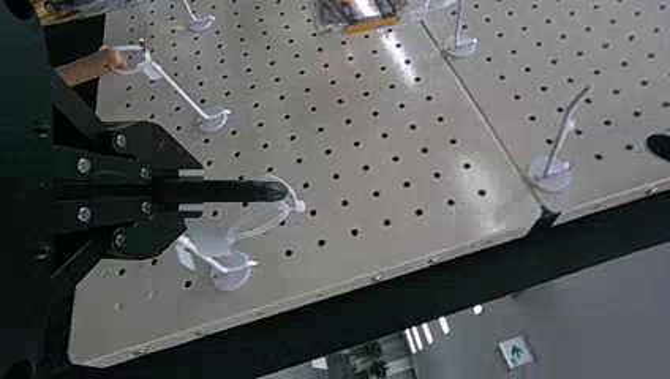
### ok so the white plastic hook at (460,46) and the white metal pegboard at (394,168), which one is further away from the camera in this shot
the white plastic hook

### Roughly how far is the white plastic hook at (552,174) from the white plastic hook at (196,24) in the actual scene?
45.7 cm

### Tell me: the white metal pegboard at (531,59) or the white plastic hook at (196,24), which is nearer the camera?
the white metal pegboard

